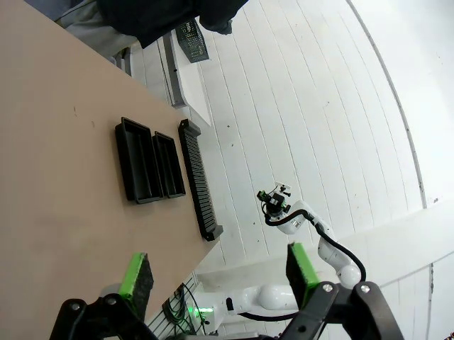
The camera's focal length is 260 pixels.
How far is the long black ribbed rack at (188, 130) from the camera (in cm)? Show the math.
Physical size ≈ 46.8 cm
Opposite edges: (186, 120), (213, 239)
Size in the image = sqrt((213 - 186)^2 + (239 - 120)^2) = 122 px
Depth = focal length * physical size / size in the image = 260 * 46.8 / 122 = 99.7 cm
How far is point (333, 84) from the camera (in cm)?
202.0
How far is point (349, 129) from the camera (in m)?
1.968
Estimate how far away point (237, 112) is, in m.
2.170
